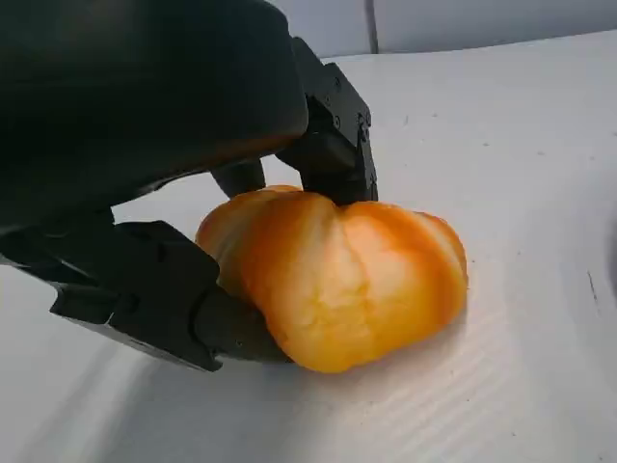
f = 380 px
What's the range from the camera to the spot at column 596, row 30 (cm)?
30.7

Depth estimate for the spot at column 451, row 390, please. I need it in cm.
12.6

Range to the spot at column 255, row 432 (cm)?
13.1

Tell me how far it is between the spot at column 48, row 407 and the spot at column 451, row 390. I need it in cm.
16.0

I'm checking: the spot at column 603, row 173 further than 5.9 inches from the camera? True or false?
true

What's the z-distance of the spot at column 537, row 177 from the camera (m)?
0.196

